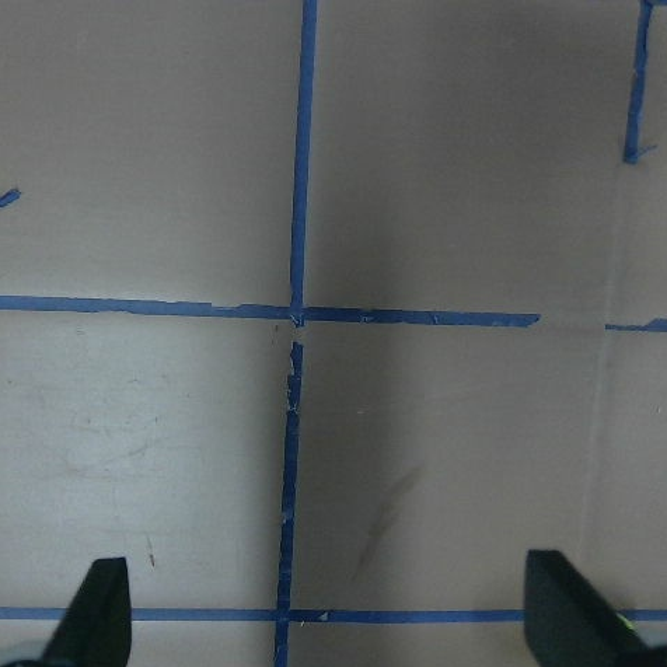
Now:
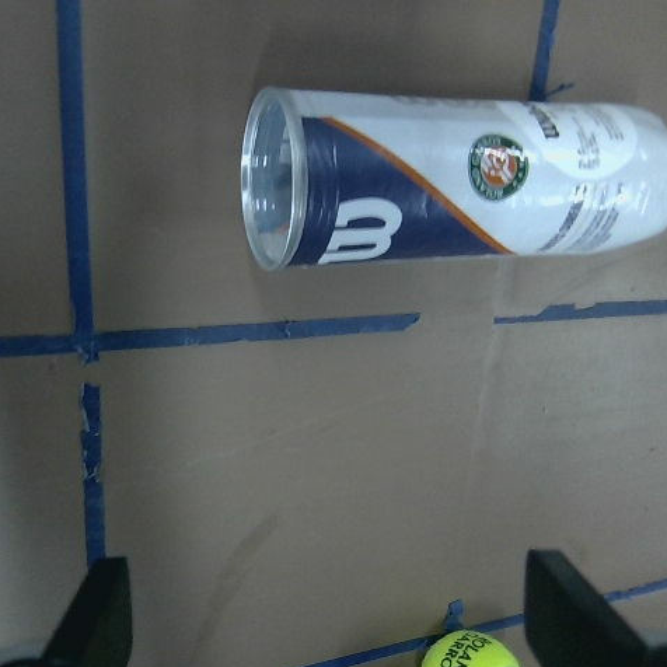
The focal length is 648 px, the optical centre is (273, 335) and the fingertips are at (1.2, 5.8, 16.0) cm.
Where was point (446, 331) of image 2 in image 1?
[563, 331]
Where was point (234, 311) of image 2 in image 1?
[398, 301]
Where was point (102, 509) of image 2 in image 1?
[297, 436]
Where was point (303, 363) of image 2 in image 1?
[447, 344]
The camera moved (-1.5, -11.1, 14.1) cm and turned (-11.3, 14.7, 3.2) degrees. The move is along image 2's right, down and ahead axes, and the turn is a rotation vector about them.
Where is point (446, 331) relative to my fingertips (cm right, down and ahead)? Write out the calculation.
In image 1: (563, 331)
Lens distortion: small
Without the rotation = (563, 331) rotated by (11.3, -14.7, -3.2) degrees = (380, 195)
Shift in y = 195 − 331 = -136 px
Pixels from centre = 195 − 335 = -140 px
Depth = (focal length × move down − pixels from centre × move ahead) / shift = (648 × (-11.1) − (-140) × 14.1) / (-136) = (-7192.8 − (-1974)) / (-136) = -5218.8 / (-136) = 38.4 cm
Right of the camera = (x − centre x) × depth / focal length = (446 − 273) × 38.4 / 648 = 10.3 cm
Down from the camera = (y − centre y) × depth / focal length = (331 − 335) × 38.4 / 648 = -0.2 cm
From the fingertips = (right, down, depth) − fingertips = (10.3, -0.2, 38.4) − (1.2, 5.8, 16.0) = (9.1, -6.0, 22.4) cm
Would closing now pinch that exact spot? no
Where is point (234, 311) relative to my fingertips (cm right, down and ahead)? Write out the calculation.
In image 1: (398, 301)
Lens distortion: small
Without the rotation = (398, 301) rotated by (11.3, -14.7, -3.2) degrees = (225, 168)
Shift in y = 168 − 311 = -143 px
Pixels from centre = 168 − 335 = -167 px
Depth = (focal length × move down − pixels from centre × move ahead) / shift = (648 × (-11.1) − (-167) × 14.1) / (-143) = (-7192.8 − (-2354.7)) / (-143) = -4838.1 / (-143) = 33.8 cm
Right of the camera = (x − centre x) × depth / focal length = (234 − 273) × 33.8 / 648 = -2.0 cm
Down from the camera = (y − centre y) × depth / focal length = (311 − 335) × 33.8 / 648 = -1.3 cm
From the fingertips = (right, down, depth) − fingertips = (-2.0, -1.3, 33.8) − (1.2, 5.8, 16.0) = (-3.2, -7.1, 17.8) cm
Would closing now pinch that exact spot? no
